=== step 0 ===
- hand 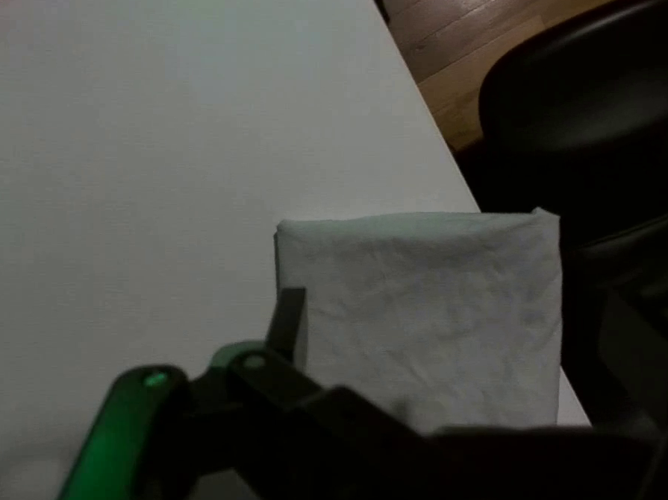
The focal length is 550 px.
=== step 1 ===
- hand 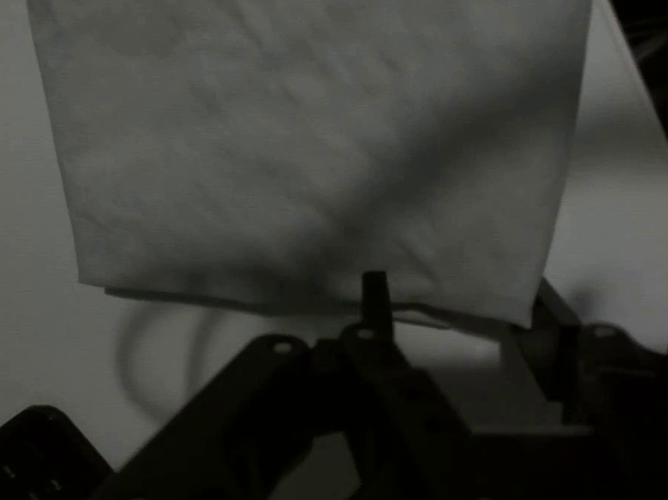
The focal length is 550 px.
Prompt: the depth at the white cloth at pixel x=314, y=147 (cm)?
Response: 16.4

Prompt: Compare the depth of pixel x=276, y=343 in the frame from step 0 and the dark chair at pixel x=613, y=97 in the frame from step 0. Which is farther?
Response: dark chair at pixel x=613, y=97 in the frame from step 0

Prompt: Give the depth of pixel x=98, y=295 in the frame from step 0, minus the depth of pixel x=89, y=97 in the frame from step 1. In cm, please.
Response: 19.1

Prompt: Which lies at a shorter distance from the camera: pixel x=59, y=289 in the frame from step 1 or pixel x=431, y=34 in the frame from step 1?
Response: pixel x=431, y=34 in the frame from step 1

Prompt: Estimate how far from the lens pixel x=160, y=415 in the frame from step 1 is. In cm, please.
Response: 26.6

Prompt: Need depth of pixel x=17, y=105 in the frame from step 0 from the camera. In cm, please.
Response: 36.1

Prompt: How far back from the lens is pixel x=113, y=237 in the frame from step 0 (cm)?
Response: 37.4

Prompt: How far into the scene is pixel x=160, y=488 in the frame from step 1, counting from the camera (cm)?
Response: 8.2

